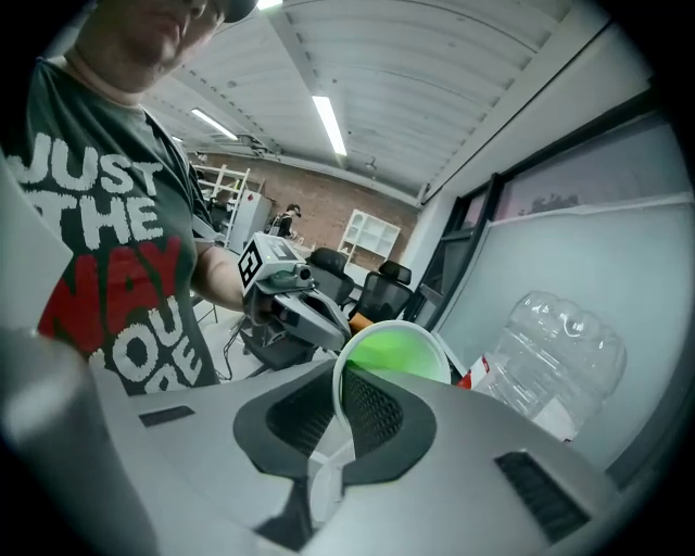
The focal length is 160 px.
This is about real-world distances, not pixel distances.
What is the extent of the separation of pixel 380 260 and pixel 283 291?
3209 millimetres

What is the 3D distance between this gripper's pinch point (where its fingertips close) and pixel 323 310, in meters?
0.134

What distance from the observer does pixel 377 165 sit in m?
2.747

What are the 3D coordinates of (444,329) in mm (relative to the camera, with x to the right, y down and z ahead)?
(964, 494, 1418)

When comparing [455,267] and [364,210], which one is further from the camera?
[364,210]

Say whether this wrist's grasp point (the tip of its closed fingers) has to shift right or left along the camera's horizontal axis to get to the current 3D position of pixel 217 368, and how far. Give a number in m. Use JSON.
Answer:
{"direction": "left", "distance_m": 0.999}

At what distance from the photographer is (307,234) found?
3564 mm

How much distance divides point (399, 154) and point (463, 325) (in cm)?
253.5

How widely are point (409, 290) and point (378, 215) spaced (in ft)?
7.292

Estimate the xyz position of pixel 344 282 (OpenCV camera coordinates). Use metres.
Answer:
(-0.007, 0.030, 1.234)

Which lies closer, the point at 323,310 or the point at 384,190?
the point at 323,310

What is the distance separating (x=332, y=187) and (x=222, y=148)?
348.4 centimetres

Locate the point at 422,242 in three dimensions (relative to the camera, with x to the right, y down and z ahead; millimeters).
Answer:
(1166, -549, 2308)

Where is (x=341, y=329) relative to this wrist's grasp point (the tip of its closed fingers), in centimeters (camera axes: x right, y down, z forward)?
(0.2, 0.7, 8.2)

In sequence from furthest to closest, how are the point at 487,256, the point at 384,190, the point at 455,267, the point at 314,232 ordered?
the point at 314,232 > the point at 384,190 > the point at 455,267 > the point at 487,256

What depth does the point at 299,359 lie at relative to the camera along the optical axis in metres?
1.044

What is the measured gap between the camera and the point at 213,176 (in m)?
3.454

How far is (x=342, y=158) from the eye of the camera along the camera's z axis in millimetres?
2748

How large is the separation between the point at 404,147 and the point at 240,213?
3427 millimetres

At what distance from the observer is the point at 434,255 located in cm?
223.6

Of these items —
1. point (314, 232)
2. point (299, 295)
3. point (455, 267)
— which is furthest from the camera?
point (314, 232)

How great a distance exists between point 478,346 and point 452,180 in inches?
82.01

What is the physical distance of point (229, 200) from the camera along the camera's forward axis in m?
3.117

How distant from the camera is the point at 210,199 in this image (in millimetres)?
2930

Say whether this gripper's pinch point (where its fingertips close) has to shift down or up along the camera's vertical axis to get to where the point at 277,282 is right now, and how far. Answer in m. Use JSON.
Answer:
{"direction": "up", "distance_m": 0.048}

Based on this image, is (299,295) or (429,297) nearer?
(299,295)

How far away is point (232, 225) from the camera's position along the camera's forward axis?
3186 mm
